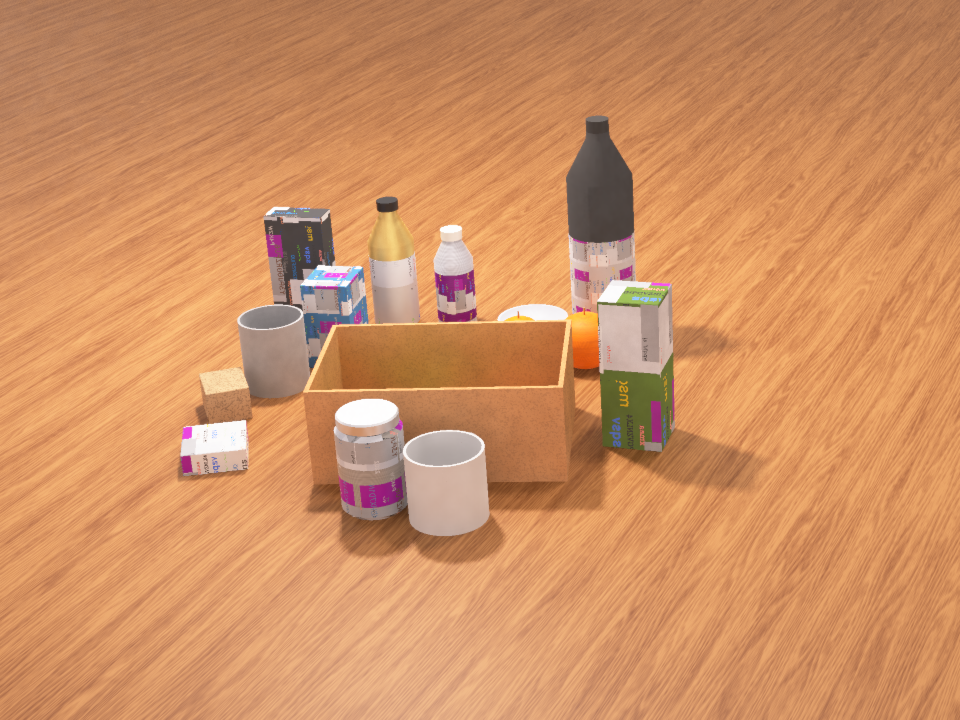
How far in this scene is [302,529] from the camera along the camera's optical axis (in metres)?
1.961

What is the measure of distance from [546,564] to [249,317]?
25.84 inches

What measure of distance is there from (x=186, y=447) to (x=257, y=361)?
0.206 metres

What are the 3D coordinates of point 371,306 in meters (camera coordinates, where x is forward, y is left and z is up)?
(2.565, 0.160, 0.079)

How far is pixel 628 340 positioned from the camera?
203.1 cm

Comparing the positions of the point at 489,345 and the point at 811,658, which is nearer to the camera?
the point at 811,658

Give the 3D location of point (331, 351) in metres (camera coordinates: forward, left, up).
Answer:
(2.152, 0.183, 0.010)

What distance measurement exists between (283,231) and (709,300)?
0.614 m

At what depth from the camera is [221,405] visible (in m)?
2.219

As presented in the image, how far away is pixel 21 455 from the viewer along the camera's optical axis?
2182 mm

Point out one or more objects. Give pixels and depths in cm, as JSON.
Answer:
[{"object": "box", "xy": [636, 365], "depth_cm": 204.1}, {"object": "jar", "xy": [370, 459], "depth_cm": 193.2}]

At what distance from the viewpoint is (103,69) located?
13.186ft

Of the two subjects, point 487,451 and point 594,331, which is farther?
point 594,331

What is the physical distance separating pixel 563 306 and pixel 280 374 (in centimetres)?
46.0

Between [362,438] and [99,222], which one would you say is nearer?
[362,438]

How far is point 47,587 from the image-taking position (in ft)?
6.167

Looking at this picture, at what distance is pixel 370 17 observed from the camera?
4.337 meters

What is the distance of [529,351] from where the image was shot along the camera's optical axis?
2.176 meters
